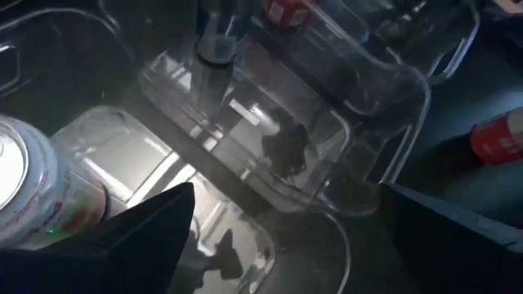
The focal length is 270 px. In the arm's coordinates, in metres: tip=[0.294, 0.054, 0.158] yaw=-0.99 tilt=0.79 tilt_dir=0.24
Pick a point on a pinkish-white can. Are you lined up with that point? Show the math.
Pinkish-white can: at (24, 196)
Where the gripper would land if lowered vertically: (221, 230)
Error right in the picture ≈ -0.109 m
Error up in the picture ≈ 0.001 m
Picture right, in the arm's axes = (cos(yaw), sin(yaw)) = (cos(-0.99), sin(-0.99)) = (0.549, -0.836)
Picture up, in the arm's axes = (-sin(yaw), cos(yaw)) = (0.836, 0.549)
Move = error right × picture right + error up × picture up = -0.109 × (0.549, -0.836) + 0.001 × (0.836, 0.549) = (-0.059, 0.092) m
Target = tip + move = (0.294, 0.054) + (-0.059, 0.092) = (0.235, 0.146) m
Length of the move = √((-0.059)² + 0.092²) = 0.109 m
Lined up (within 0.02 m)? 0.109 ≥ 0.02, so no
